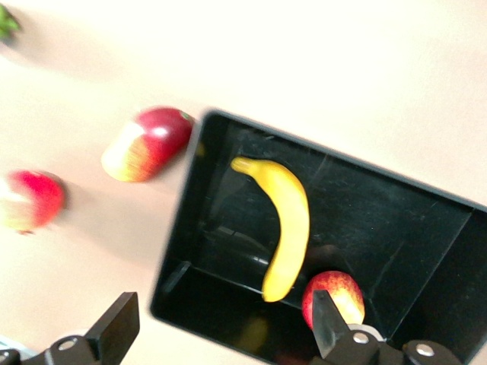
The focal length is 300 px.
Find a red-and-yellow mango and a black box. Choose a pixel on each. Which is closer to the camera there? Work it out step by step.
Red-and-yellow mango: pixel (144, 142), depth ≈ 31.7 cm
Black box: pixel (396, 236), depth ≈ 35.9 cm
Comparison: 31.7 < 35.9
Closer: red-and-yellow mango
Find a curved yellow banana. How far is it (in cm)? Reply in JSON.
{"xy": [287, 228], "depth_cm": 33.7}
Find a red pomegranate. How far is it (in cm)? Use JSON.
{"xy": [31, 198], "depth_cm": 36.3}
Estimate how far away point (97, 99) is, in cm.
36.9
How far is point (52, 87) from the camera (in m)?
0.373
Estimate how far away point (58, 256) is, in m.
0.451
